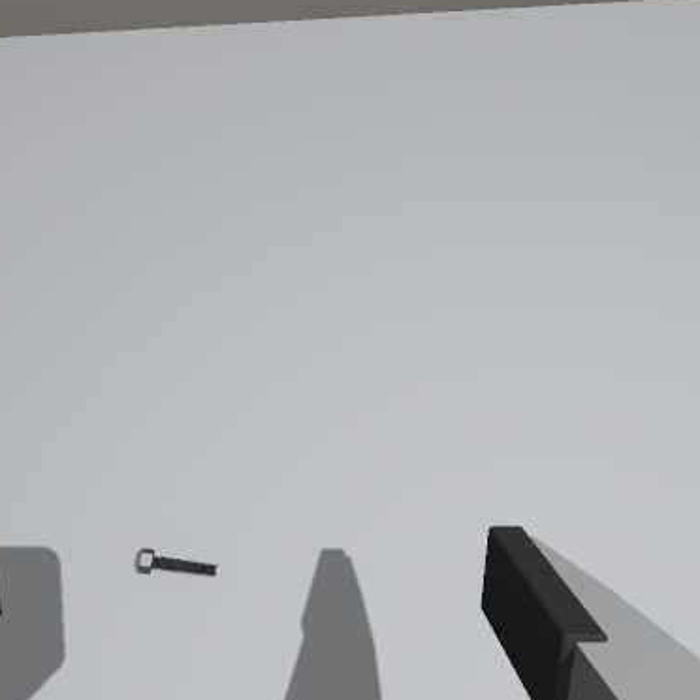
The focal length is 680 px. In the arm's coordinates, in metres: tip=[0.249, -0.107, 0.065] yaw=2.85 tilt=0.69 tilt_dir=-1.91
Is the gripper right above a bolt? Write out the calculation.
Bolt: pixel (172, 565)
Going straight down, the gripper lands at: (231, 601)
Gap right in the image ≈ -0.017 m
Gap up in the image ≈ 0.009 m
Image right, in the arm's axes = (cos(yaw), sin(yaw)) = (cos(2.85), sin(2.85)) = (-0.958, 0.287)
Image up, in the arm's axes = (-sin(yaw), cos(yaw)) = (-0.287, -0.958)
Move = gap right × image right + gap up × image up = -0.017 × (-0.958, 0.287) + 0.009 × (-0.287, -0.958) = (0.014, -0.014) m
Goal = tip + move = (0.249, -0.107) + (0.014, -0.014) = (0.263, -0.121) m
Distance to move = √(0.014² + (-0.014)²) = 0.01980 m
Lined up (within 0.02 m)? 0.01980 < 0.02, so yes
